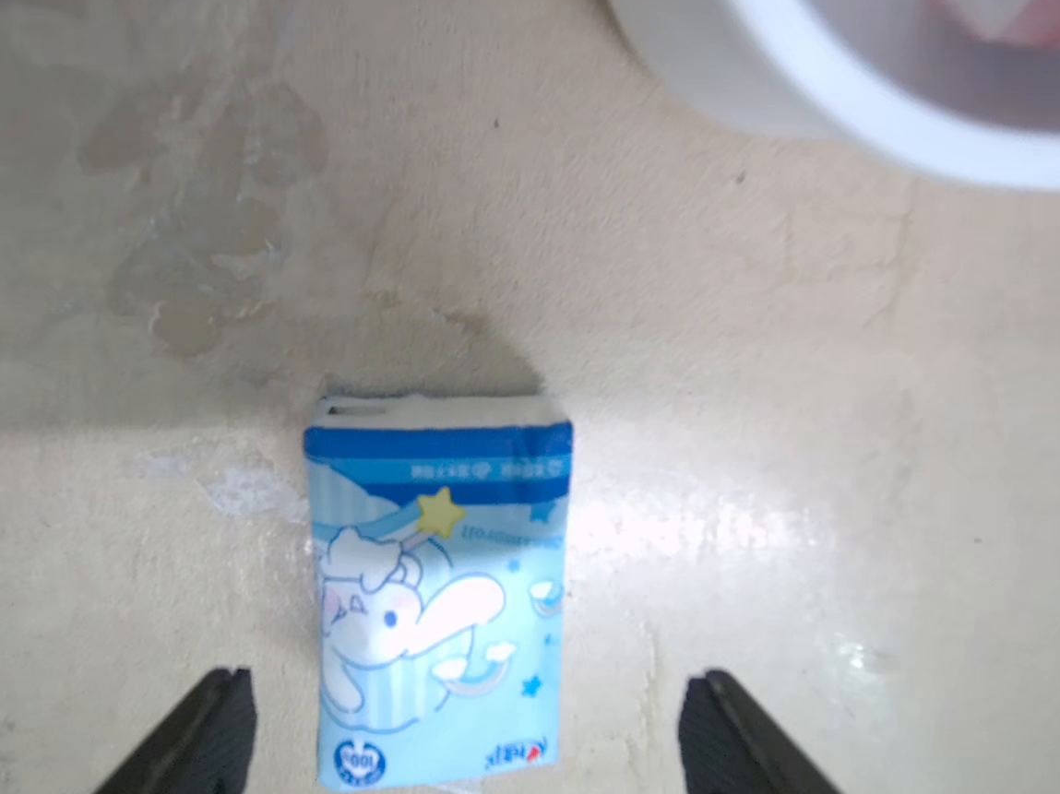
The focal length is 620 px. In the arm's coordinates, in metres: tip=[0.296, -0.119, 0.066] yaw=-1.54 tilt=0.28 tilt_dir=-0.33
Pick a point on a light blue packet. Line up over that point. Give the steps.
Light blue packet: at (440, 599)
Where the gripper would land: (462, 611)
Offset right in the picture ≈ -0.005 m
Offset up in the picture ≈ 0.002 m
Picture right, in the arm's axes = (cos(yaw), sin(yaw)) = (cos(-1.54), sin(-1.54)) = (0.031, -1.000)
Picture up, in the arm's axes = (-sin(yaw), cos(yaw)) = (1.000, 0.031)
Move = offset right × picture right + offset up × picture up = -0.005 × (0.031, -1.000) + 0.002 × (1.000, 0.031) = (0.002, 0.005) m
Goal = tip + move = (0.296, -0.119) + (0.002, 0.005) = (0.298, -0.114) m
Distance to move = √(0.002² + 0.005²) = 0.005 m
Lined up before moving (within 0.02 m)? 0.005 < 0.02, so yes
